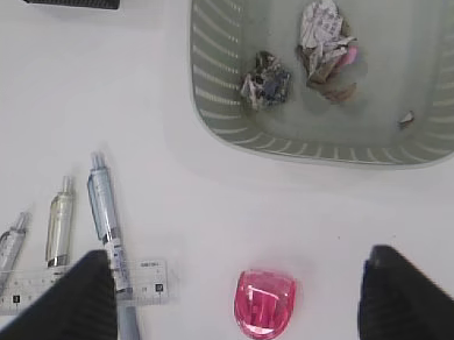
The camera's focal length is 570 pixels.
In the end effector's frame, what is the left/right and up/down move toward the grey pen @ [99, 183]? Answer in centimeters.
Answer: left by 8.9 cm / down by 11.3 cm
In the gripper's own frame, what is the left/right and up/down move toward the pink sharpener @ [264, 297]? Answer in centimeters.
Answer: right by 2.2 cm / down by 16.2 cm
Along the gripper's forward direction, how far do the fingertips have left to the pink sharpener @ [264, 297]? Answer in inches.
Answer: 7.3 in
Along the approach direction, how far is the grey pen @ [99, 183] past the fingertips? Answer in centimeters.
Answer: 24.9 cm
